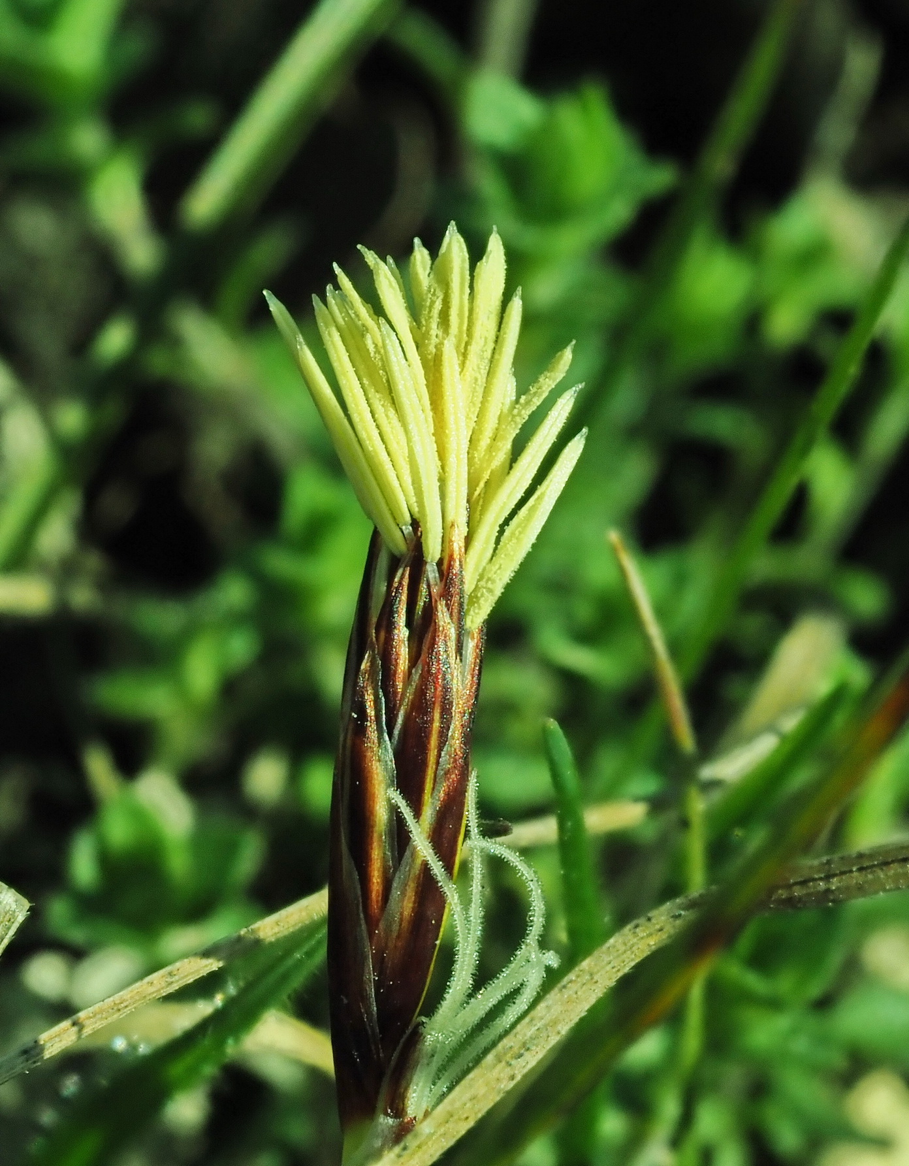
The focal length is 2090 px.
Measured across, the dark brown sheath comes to 0.2cm.
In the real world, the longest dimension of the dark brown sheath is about 1.0cm.
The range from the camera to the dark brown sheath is 3.6cm.
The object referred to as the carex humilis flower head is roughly 1.6cm long.
